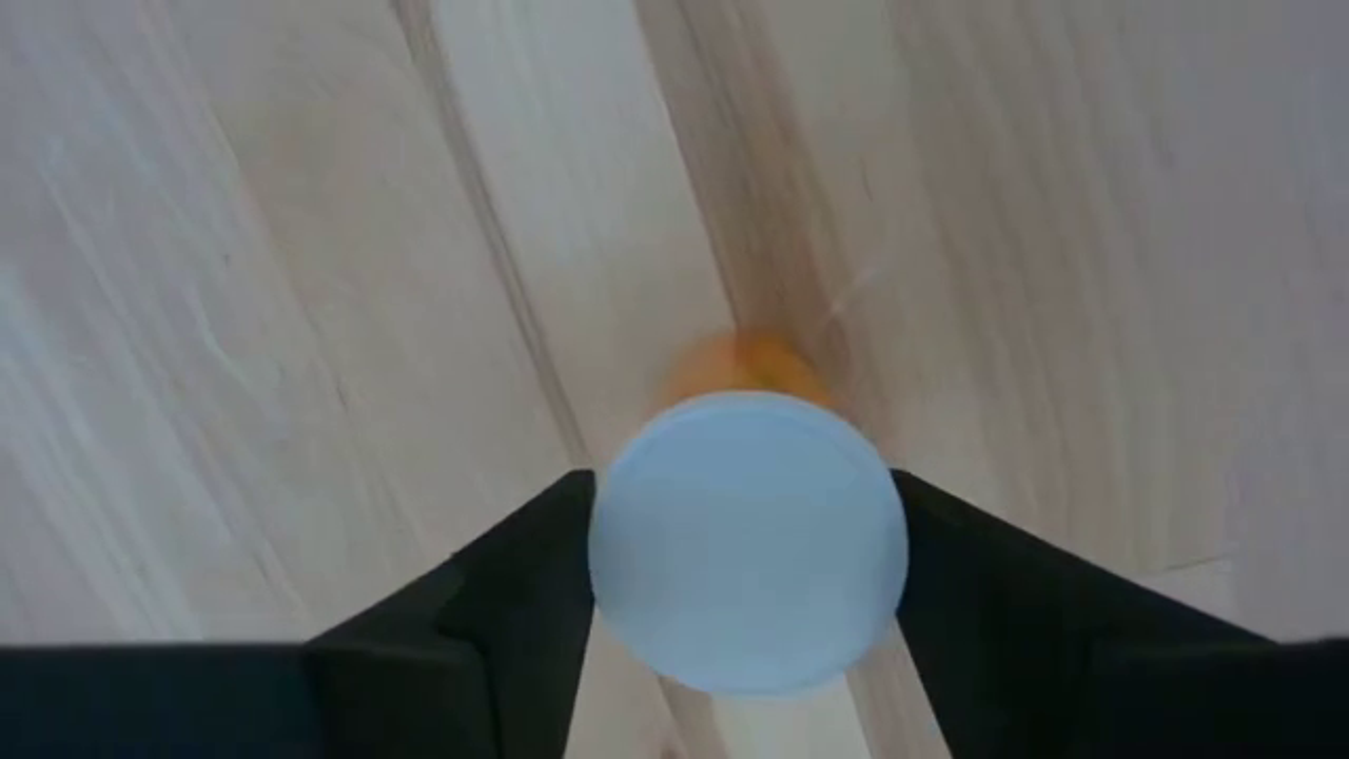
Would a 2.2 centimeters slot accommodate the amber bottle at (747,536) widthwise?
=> No.
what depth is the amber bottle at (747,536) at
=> The estimated depth of the amber bottle at (747,536) from the camera is 93 millimeters.
